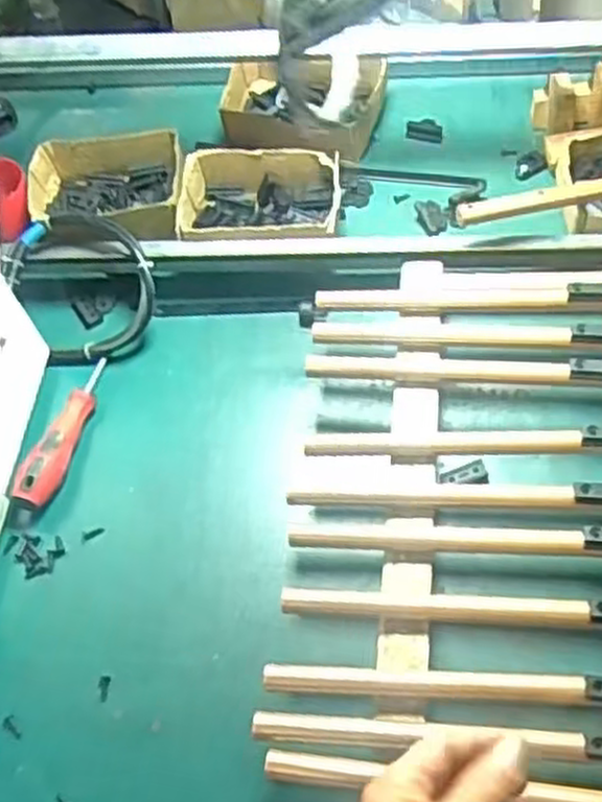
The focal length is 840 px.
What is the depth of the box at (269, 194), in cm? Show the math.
Opposite edges: (179, 192), (342, 192)
True size parallel to the image plane ≈ 14.6 cm
Size in the image = 342 - 179 = 163 px
Distance = focal length × true size / size in the image = 840 × 14.6 / 163 = 75.2 cm
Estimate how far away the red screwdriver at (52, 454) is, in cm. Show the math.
Opposite edges: (107, 360), (10, 506)
True size parallel to the image plane ≈ 13.9 cm
Size in the image = √((107 - 10)² + (506 - 360)²) = 175 px
Distance = focal length × true size / size in the image = 840 × 13.9 / 175 = 66.7 cm
